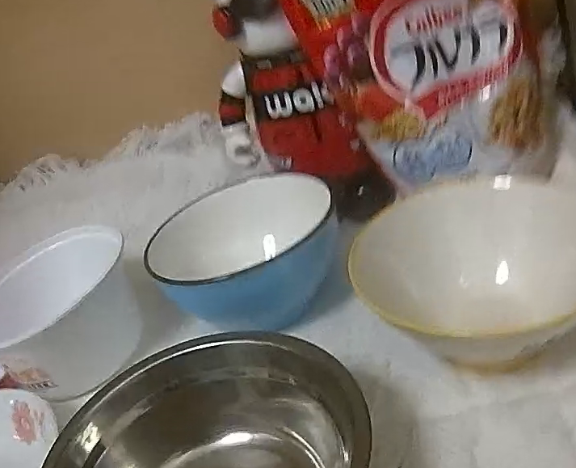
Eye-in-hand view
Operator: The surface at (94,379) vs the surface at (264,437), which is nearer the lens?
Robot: Closer: the surface at (264,437)
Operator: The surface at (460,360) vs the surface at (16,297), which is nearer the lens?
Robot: Closer: the surface at (460,360)
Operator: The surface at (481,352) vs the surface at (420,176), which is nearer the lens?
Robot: Closer: the surface at (481,352)
